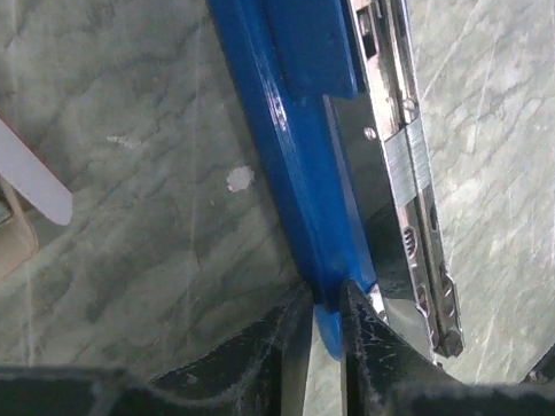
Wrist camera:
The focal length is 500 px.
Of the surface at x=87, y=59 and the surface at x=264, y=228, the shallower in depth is the surface at x=87, y=59.
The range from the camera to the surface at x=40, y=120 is 9.8 centimeters.
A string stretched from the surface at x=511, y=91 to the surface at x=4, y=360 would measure 18.6 centimeters.
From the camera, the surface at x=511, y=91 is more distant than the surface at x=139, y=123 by 8.0 centimeters.
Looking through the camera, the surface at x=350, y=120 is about 11.9 centimeters away.
